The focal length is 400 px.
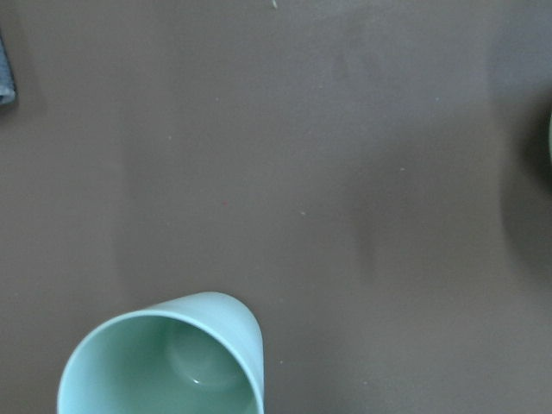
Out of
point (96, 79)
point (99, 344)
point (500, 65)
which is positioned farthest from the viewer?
point (96, 79)

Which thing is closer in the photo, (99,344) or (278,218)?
(99,344)

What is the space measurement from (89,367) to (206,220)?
0.10m

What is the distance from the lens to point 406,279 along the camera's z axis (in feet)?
0.72

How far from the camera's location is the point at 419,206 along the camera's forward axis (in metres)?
0.22

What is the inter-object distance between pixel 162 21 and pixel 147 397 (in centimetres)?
20.5

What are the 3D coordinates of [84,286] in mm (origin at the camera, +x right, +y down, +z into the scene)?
(-113, 48, 234)

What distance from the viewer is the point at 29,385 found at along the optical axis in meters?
0.24

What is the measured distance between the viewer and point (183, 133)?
0.23 metres

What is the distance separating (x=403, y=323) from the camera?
0.22 m

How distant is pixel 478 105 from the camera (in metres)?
0.21

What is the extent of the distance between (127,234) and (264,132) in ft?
0.33

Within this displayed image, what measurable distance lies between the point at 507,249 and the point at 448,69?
10.2 cm

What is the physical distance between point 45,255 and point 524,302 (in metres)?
0.27

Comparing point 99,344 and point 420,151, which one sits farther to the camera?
point 420,151

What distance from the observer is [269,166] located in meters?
0.23

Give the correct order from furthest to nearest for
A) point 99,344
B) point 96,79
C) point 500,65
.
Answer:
point 96,79 → point 500,65 → point 99,344

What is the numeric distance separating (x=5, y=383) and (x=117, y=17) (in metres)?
0.23

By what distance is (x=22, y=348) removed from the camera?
238 millimetres

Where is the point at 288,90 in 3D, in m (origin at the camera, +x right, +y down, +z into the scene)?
(0.006, -0.065, 0.224)

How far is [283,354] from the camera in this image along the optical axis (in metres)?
0.22

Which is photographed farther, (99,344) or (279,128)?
(279,128)

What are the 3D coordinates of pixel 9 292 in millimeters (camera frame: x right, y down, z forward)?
(-161, 52, 238)
